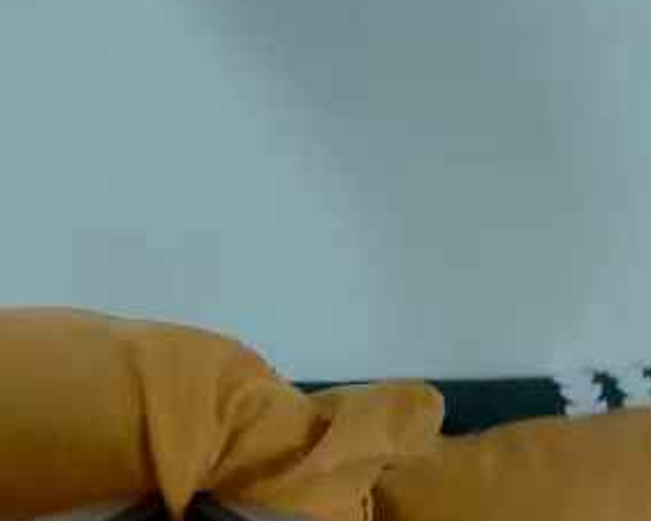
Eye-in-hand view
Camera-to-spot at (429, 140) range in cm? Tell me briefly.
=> 27.2 cm, roughly.
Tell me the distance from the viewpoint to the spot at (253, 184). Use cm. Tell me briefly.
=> Maybe 28.0 cm.
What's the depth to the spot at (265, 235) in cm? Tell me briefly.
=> The depth is 29.3 cm.
